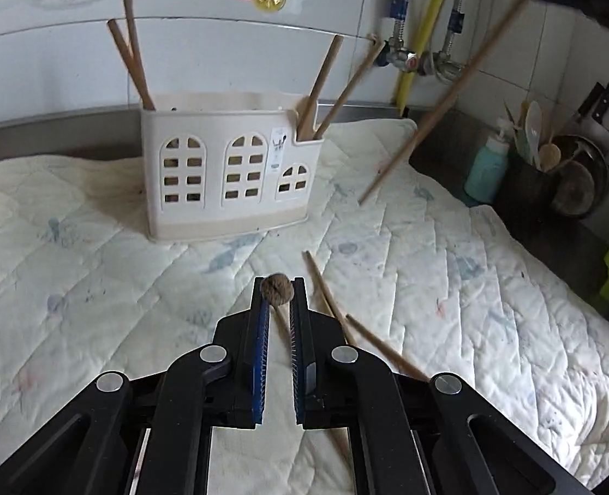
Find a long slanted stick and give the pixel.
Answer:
(441,108)

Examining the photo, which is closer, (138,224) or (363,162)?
(138,224)

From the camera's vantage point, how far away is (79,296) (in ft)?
0.82

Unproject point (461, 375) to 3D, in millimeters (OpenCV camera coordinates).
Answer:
(141, 118, 264)

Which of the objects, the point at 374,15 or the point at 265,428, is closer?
the point at 265,428

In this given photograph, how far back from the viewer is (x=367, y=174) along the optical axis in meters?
0.55

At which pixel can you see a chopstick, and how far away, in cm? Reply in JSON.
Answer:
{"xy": [276, 290], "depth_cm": 12.5}

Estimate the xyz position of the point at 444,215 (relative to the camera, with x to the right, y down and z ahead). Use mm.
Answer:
(214, -43, 481)

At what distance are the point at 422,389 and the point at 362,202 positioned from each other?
403 millimetres

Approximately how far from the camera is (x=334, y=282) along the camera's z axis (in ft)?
1.10

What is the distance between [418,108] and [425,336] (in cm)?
45.4

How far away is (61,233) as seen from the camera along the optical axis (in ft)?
0.99

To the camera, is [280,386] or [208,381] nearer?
[208,381]

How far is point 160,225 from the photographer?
12.63 inches

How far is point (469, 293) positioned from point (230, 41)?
41.9 centimetres

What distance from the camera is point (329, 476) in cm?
18.5

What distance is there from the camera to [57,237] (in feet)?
0.96

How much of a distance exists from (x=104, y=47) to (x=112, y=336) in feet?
1.02

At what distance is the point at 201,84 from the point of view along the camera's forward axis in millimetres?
374
